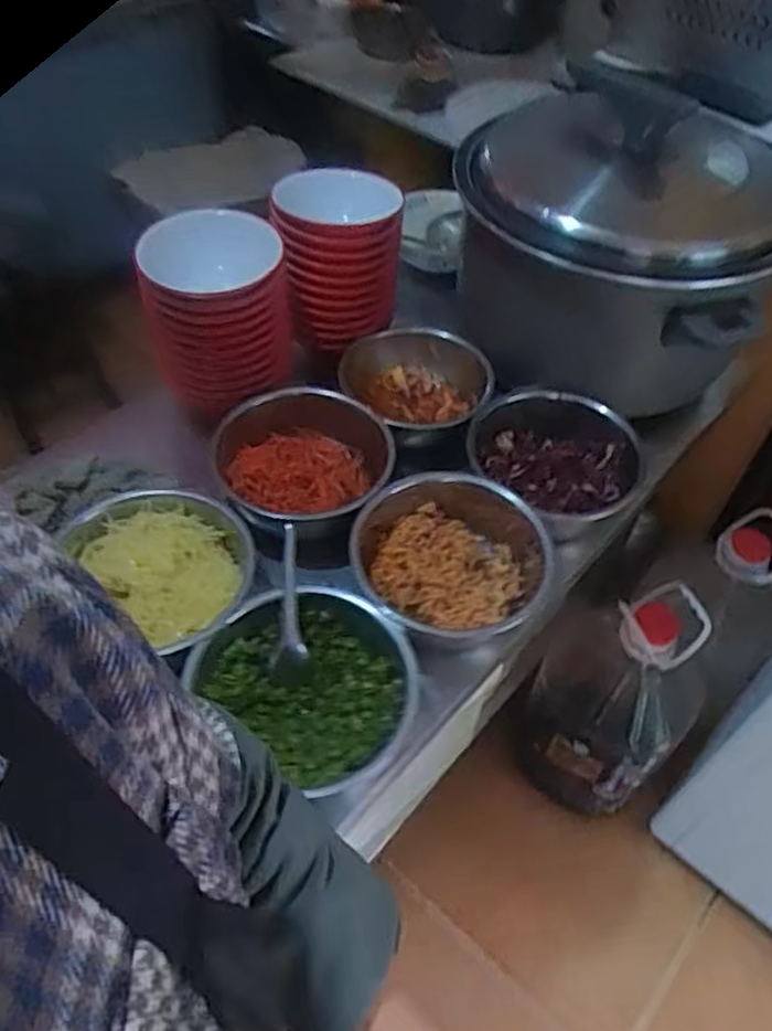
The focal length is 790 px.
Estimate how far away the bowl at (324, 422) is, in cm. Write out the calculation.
Endpoints: (212, 458), (395, 458)
Real span: about 21.7 cm
Span in the image = 395 - 212 = 183 px
Depth = focal length * real span / span in the image = 790 * 21.7 / 183 = 93.7 cm
